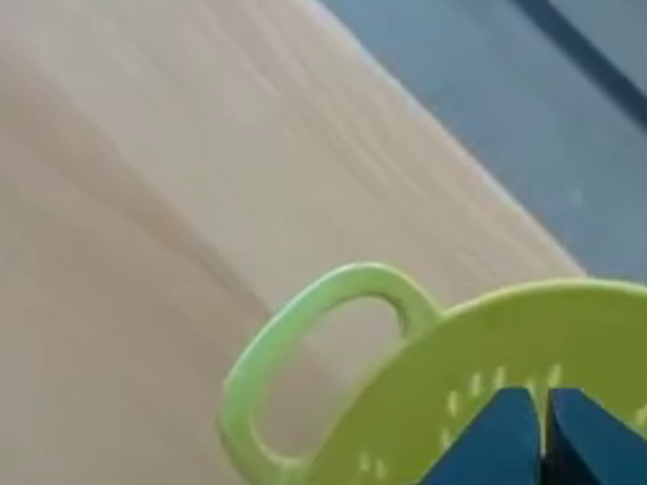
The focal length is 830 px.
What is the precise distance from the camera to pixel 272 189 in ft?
0.850

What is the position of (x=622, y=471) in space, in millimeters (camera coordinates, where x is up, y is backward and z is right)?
(-22, -75, 29)

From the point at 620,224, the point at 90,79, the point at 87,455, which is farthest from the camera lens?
the point at 620,224

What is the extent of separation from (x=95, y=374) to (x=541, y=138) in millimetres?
1471

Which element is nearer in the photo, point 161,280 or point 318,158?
point 161,280

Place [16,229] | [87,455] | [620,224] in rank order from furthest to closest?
[620,224] → [16,229] → [87,455]

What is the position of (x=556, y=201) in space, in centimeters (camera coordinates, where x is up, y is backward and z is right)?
(7.8, -153.4, 44.3)

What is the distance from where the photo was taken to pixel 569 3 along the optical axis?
1767 mm

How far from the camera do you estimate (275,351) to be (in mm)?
157

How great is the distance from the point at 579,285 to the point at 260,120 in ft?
0.414

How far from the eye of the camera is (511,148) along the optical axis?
156.8 centimetres

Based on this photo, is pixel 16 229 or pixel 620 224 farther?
pixel 620 224

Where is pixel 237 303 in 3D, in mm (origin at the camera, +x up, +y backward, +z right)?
(-17, -241, -23)

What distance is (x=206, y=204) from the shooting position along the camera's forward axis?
0.253 metres

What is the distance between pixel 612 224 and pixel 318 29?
1.364m

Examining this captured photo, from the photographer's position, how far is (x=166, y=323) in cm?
23.4

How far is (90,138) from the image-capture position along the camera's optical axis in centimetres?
25.6

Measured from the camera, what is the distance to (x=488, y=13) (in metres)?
1.710

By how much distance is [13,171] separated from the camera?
247 millimetres

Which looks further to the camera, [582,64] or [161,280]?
[582,64]

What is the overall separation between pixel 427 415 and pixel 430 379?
1.6 cm

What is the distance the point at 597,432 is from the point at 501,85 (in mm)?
1615

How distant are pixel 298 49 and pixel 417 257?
82 millimetres
